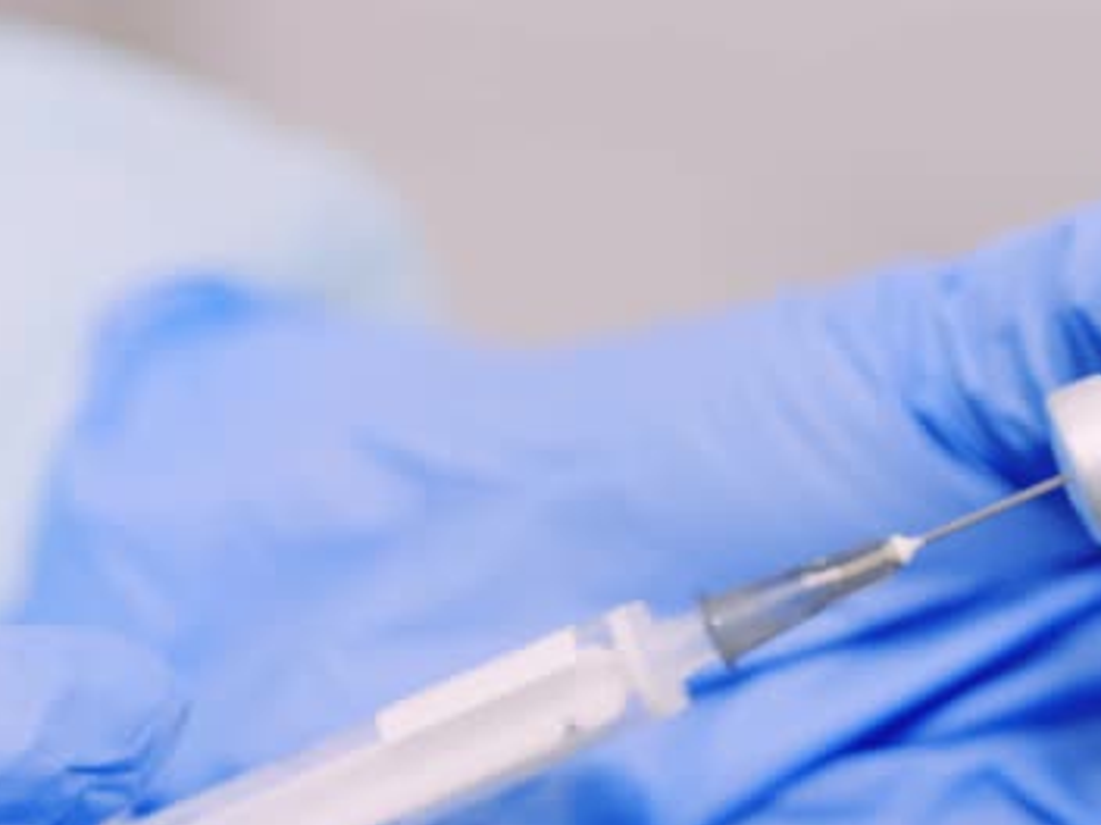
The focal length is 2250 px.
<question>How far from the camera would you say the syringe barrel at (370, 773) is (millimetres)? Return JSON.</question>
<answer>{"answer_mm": 184}</answer>
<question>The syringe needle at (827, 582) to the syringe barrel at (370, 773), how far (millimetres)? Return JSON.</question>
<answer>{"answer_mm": 41}</answer>
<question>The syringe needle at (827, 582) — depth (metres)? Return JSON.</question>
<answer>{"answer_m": 0.185}</answer>
